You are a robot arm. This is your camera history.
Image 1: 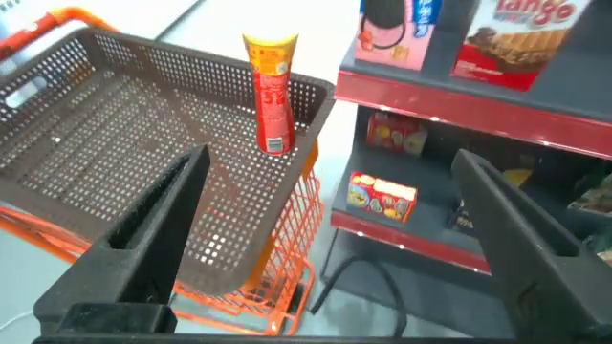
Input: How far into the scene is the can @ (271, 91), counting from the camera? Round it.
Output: 16 in
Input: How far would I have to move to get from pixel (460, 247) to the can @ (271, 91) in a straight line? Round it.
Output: 22 in
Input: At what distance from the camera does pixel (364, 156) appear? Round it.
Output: 33 in
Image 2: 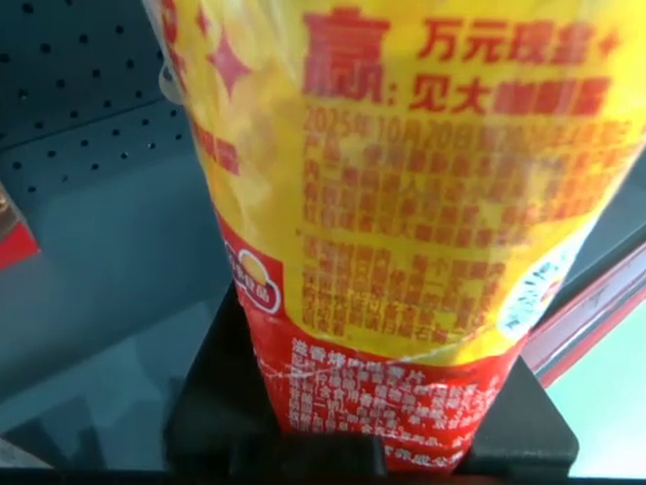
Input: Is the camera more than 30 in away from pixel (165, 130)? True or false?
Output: false
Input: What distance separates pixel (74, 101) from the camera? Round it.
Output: 12 in
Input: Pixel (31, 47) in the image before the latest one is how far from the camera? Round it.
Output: 22 in
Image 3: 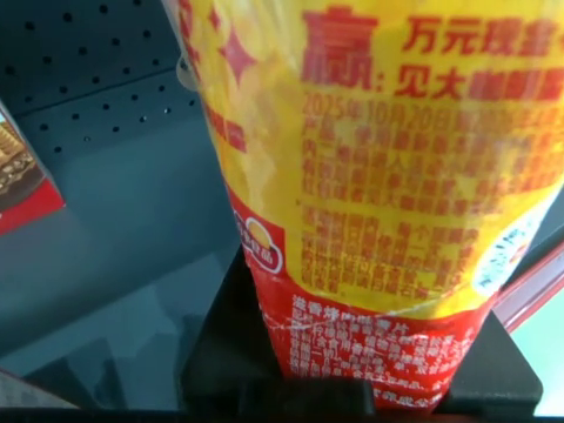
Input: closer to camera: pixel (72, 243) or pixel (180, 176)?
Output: pixel (72, 243)
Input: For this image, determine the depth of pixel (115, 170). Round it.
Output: 13 in
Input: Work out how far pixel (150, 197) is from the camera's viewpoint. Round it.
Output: 12 in
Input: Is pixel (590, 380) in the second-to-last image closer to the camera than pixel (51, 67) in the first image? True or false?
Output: false
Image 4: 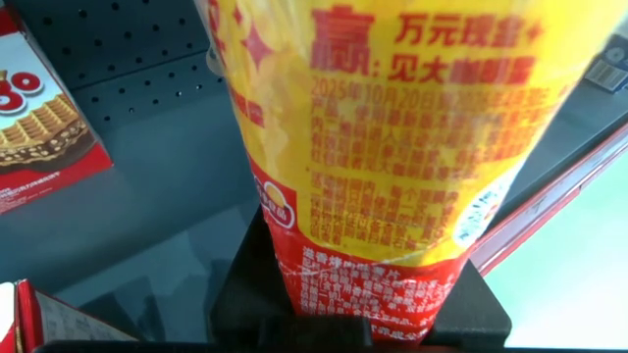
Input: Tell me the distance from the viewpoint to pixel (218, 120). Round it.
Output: 14 in
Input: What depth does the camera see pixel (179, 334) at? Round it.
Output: 8 in
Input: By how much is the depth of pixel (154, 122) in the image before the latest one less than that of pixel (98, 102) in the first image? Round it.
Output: 9 in
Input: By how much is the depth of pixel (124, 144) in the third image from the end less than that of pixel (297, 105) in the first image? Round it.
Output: 8 in
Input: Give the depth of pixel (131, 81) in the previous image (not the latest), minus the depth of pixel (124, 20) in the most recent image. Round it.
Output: 2 in
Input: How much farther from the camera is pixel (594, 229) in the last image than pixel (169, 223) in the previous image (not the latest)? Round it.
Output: 41 in
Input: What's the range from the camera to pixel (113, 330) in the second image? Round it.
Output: 11 in
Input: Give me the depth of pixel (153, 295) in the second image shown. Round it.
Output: 12 in
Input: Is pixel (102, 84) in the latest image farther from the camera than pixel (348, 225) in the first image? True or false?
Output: false
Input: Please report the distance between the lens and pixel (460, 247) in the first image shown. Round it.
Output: 28 in
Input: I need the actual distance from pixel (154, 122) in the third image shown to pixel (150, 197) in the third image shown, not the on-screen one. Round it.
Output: 3 in
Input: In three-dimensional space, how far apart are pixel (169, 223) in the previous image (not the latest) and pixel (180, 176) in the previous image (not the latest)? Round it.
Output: 2 in
